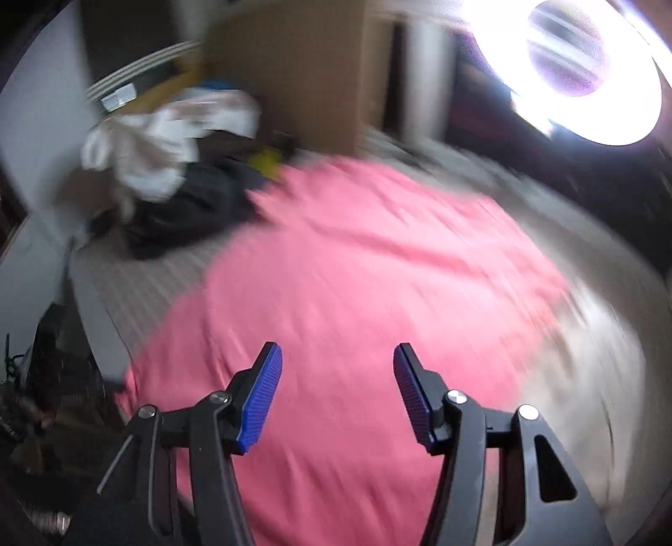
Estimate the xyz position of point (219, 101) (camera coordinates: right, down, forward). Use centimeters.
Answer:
(-24.7, -38.0, 42.3)

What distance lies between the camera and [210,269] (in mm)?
372

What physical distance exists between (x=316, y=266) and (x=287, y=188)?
0.191 metres

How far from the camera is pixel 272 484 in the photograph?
0.231 m

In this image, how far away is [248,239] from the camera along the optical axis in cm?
39.2

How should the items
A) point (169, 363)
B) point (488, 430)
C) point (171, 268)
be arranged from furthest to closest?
point (171, 268)
point (169, 363)
point (488, 430)

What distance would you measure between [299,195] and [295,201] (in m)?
0.016

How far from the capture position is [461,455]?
5.3cm

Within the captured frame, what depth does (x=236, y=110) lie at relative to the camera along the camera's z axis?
455 mm

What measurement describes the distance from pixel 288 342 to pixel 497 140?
0.578 metres

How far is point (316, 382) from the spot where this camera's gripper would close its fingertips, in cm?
17.8

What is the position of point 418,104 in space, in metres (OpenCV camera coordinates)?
(0.174, -0.360, 0.429)

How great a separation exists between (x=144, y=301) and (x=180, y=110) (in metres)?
0.377

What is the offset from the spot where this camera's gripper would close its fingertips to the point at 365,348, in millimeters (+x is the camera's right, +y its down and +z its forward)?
(36, 48, 174)

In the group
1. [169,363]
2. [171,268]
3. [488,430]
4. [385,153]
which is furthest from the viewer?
[385,153]

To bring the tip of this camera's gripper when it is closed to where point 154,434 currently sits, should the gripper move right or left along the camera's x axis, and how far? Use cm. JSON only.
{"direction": "left", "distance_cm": 5.8}

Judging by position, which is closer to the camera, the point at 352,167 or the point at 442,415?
the point at 442,415

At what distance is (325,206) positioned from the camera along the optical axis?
0.419m

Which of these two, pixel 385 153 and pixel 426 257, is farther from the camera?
pixel 385 153

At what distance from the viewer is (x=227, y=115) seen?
444 millimetres

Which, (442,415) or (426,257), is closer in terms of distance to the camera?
(442,415)

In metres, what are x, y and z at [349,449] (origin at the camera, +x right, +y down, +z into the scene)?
(0.017, 0.199, 0.254)

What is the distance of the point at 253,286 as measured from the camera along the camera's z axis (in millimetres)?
346

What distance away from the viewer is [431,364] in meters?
0.290

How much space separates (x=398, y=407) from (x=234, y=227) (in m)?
0.373

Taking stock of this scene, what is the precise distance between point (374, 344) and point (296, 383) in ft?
0.343

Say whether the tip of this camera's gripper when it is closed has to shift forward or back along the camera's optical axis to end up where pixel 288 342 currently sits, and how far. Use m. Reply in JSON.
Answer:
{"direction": "forward", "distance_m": 0.175}
